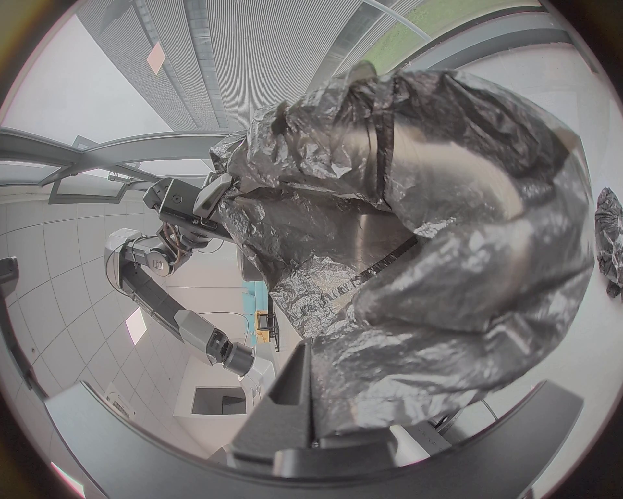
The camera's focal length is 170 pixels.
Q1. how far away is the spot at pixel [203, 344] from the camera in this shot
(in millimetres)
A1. 348 mm.

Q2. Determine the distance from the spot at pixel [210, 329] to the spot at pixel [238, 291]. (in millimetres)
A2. 3971 mm.

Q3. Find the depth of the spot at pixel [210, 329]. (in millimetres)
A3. 384 mm.

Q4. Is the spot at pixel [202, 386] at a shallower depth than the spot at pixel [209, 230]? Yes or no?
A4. No.

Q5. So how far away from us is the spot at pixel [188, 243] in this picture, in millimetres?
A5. 198 mm.

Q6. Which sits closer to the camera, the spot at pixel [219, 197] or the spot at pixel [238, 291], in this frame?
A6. The spot at pixel [219, 197].

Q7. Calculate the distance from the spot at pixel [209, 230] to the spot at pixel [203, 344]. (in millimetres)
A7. 347 mm.

